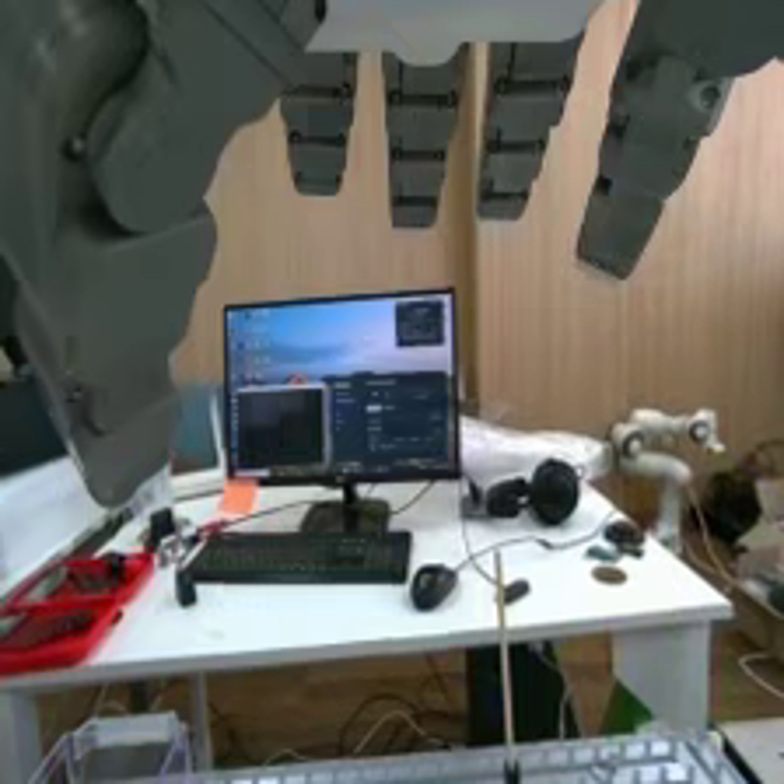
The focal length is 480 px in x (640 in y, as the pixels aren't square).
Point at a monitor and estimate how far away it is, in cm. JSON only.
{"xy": [344, 393], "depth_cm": 106.4}
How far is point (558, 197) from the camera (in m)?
2.470
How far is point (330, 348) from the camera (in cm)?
107.0
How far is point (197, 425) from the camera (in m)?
2.118
